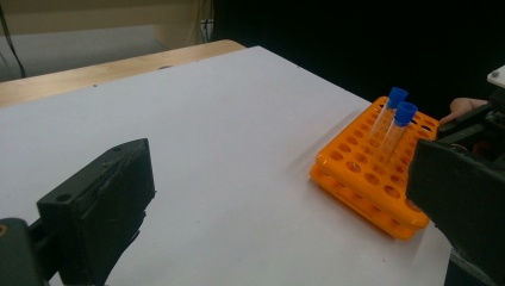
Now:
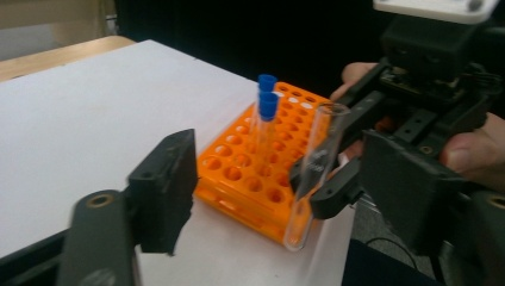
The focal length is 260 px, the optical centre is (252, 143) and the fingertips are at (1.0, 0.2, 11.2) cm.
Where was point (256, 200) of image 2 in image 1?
[375, 192]
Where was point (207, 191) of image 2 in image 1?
[329, 177]
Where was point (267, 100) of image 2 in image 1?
[405, 108]
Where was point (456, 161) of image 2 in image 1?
out of view
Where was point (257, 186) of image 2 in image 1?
[375, 180]
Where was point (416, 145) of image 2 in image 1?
out of view
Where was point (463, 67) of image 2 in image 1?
out of view
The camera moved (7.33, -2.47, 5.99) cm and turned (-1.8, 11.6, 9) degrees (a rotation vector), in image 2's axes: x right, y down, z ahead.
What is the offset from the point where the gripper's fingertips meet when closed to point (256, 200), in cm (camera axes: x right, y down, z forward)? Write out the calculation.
Match in image 1: (375, 192)
Lens distortion: small
Corrected for the turn = (375, 192) rotated by (1.8, -11.6, -9) degrees = (320, 166)
Shift in x = 320 - 256 = 64 px
Pixels from centre = 320 - 252 = 68 px
Depth = (focal length × move right - pixels from centre × move ahead) / shift = (260 × 7.33 - 68 × 5.99) / 64 = (1905.8 - 407.32) / 64 = 1498.48 / 64 = 23.4 cm
Right of the camera = (x - centre x) × depth / focal length = (256 - 252) × 23.4 / 260 = 0.4 cm
Down from the camera = (y - centre y) × depth / focal length = (200 - 143) × 23.4 / 260 = 5.1 cm
Offset = (right, down, depth) - fingertips = (0.4, 5.1, 23.4) - (1.0, 0.2, 11.2) = (-0.6, 4.9, 12.2) cm
Between the fingers? no
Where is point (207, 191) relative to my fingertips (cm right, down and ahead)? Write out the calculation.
Match in image 1: (329, 177)
Lens distortion: small
Corrected for the turn = (329, 177) rotated by (1.8, -11.6, -9) degrees = (278, 160)
Shift in x = 278 - 207 = 71 px
Pixels from centre = 278 - 252 = 26 px
Depth = (focal length × move right - pixels from centre × move ahead) / shift = (260 × 7.33 - 26 × 5.99) / 71 = (1905.8 - 155.74) / 71 = 1750.06 / 71 = 24.6 cm
Right of the camera = (x - centre x) × depth / focal length = (207 - 252) × 24.6 / 260 = -4.3 cm
Down from the camera = (y - centre y) × depth / focal length = (191 - 143) × 24.6 / 260 = 4.5 cm
Offset = (right, down, depth) - fingertips = (-4.3, 4.5, 24.6) - (1.0, 0.2, 11.2) = (-5.3, 4.3, 13.4) cm
Between the fingers? no
